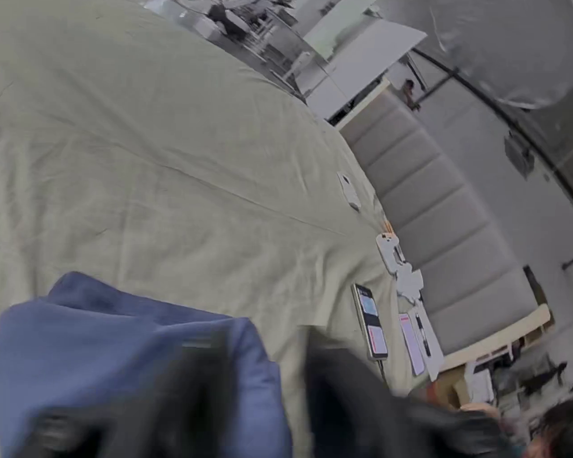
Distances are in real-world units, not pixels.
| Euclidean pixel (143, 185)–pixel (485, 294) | 901 millimetres |
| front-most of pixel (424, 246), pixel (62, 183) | Pixel (62, 183) |
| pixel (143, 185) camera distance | 256 millimetres |
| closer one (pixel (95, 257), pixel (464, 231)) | Pixel (95, 257) |
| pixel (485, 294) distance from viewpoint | 626 millimetres |
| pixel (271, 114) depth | 695 millimetres |
